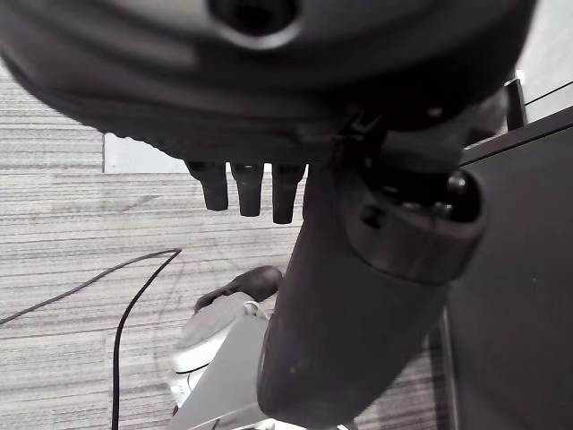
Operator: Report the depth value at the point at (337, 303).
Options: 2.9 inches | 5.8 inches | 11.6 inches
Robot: 2.9 inches
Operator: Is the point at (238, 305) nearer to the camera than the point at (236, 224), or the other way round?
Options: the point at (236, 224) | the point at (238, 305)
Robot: the point at (238, 305)
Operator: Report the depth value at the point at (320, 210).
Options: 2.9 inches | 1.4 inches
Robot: 2.9 inches
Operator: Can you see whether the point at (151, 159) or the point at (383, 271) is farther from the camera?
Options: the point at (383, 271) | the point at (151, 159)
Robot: the point at (151, 159)
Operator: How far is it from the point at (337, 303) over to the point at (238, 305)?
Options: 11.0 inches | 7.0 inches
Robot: 11.0 inches
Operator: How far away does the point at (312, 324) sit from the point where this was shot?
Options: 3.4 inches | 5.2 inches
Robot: 3.4 inches
